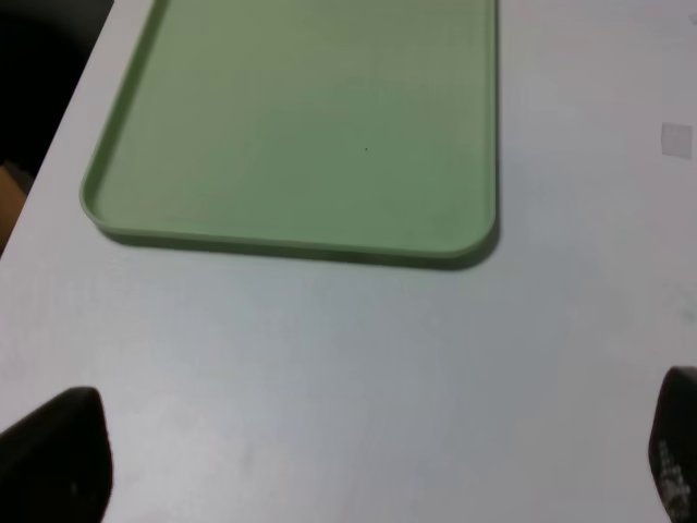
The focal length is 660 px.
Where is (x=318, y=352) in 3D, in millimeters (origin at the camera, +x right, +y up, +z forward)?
(-21, -49, 375)

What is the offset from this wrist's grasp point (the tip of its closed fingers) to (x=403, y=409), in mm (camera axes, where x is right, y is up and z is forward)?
(23, -47, 234)

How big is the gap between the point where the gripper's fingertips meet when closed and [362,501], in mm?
229

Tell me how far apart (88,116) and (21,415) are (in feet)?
0.697

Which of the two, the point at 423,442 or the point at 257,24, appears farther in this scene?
the point at 257,24

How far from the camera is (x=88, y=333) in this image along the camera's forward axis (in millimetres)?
382

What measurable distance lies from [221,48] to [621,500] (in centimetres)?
39.7

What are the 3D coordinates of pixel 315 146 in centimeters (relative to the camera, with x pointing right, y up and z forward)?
(-2.7, 8.1, 44.7)

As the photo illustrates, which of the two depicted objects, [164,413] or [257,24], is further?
[257,24]

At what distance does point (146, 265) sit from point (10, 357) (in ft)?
0.293

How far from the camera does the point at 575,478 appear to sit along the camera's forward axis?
33.9 cm

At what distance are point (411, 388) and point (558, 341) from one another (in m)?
0.088

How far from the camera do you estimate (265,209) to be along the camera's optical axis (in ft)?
1.385

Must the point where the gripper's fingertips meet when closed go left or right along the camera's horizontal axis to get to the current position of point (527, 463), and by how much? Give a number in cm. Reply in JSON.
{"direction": "right", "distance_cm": 8.5}

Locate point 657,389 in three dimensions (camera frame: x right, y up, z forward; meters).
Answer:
(0.164, -0.067, 0.361)

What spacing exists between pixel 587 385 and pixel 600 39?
0.900 feet

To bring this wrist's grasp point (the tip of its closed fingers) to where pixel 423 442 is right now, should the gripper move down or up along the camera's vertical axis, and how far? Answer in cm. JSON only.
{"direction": "down", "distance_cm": 6.3}

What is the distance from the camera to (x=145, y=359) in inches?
14.72

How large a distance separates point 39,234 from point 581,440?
0.340m

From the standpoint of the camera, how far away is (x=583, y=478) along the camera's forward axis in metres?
0.339

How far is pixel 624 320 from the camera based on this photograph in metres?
0.381

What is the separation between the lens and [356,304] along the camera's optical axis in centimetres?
39.0

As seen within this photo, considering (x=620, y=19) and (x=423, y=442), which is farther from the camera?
(x=620, y=19)

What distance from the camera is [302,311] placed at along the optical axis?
0.388 m

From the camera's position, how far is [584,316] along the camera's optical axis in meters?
0.383
